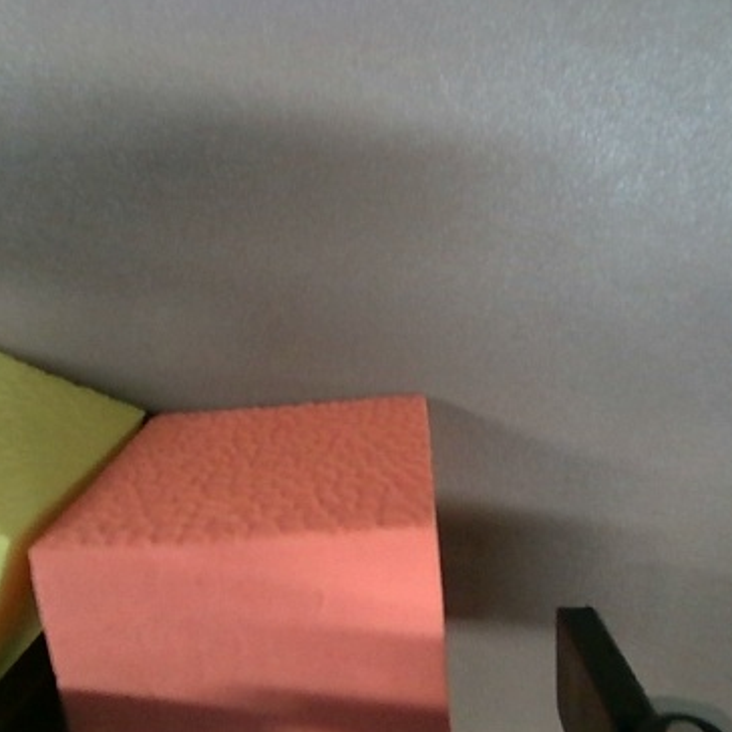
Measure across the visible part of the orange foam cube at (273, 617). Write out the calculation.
True size: about 5.7 cm
Edges: (49, 634), (442, 605)
Apparent size = sqrt((442 - 49)^2 + (634 - 605)^2) = 394 px
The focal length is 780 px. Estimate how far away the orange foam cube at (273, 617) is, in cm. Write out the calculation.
Distance = focal length * true size / apparent size = 780 * 5.7 / 394 = 11.3 cm
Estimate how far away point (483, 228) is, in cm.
15.6
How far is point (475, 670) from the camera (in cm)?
17.9
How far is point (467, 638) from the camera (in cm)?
17.7
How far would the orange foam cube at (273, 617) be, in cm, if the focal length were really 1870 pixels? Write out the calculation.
Distance = focal length * true size / apparent size = 1870 * 5.7 / 394 = 27.1 cm
